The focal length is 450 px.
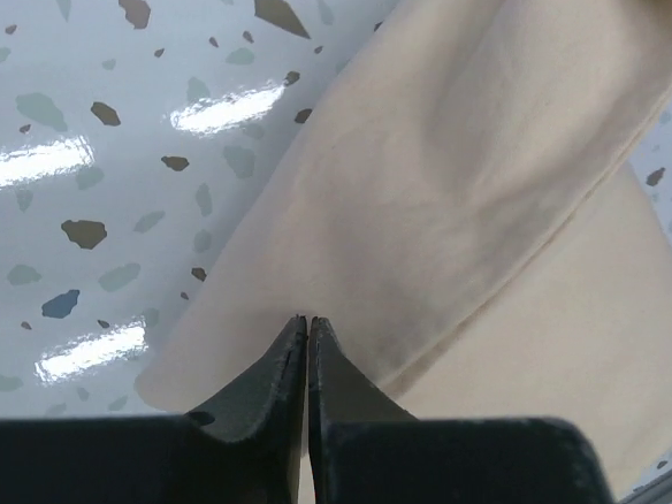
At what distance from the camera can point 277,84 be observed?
234 mm

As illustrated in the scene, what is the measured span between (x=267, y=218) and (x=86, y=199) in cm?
9.0

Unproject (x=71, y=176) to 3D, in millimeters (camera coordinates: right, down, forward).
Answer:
(-126, -36, 212)

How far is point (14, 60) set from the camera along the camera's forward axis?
196 millimetres

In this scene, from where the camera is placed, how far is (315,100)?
9.51 inches

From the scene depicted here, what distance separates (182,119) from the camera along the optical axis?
0.730 feet

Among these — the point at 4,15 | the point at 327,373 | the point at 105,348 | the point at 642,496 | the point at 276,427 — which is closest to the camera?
the point at 276,427

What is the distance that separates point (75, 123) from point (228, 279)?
0.103m

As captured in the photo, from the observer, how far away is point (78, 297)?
0.736ft

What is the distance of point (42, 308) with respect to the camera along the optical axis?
22.0cm

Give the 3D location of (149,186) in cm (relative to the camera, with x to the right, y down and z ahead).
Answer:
(-9.4, -3.3, 22.4)

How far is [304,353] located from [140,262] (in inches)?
5.92

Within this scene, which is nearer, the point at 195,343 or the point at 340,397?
the point at 340,397

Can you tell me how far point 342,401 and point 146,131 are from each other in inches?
7.39

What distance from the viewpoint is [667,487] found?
42.5 centimetres

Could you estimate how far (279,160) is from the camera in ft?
0.794

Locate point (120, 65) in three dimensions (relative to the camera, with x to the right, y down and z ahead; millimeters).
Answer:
(-102, -88, 209)

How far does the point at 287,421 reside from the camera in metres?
0.071

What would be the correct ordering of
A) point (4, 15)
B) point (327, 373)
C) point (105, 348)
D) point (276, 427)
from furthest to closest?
point (105, 348) > point (4, 15) > point (327, 373) > point (276, 427)

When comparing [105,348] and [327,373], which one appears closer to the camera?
[327,373]

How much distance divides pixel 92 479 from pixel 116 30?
0.228 meters

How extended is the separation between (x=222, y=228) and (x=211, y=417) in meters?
0.177

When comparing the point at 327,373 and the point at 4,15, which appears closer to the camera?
the point at 327,373
